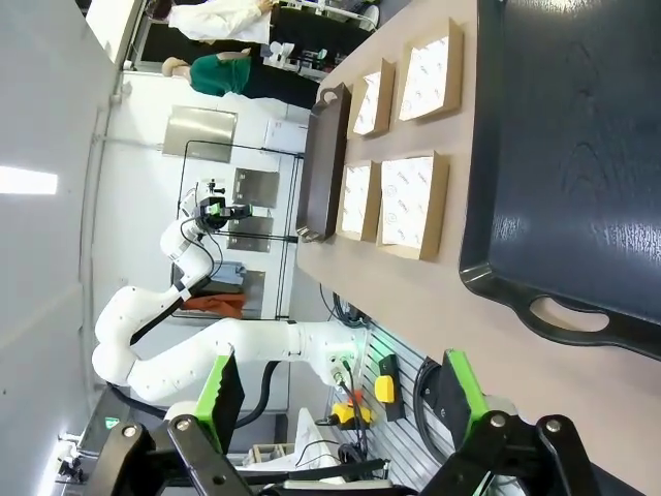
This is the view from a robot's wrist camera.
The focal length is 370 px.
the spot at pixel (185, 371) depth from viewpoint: 0.9 metres
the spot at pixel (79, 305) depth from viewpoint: 3.3 metres
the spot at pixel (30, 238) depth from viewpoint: 2.1 metres
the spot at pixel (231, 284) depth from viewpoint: 3.9 metres
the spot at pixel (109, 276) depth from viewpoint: 3.6 metres
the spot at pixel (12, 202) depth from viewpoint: 1.8 metres
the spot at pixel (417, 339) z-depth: 0.5 metres
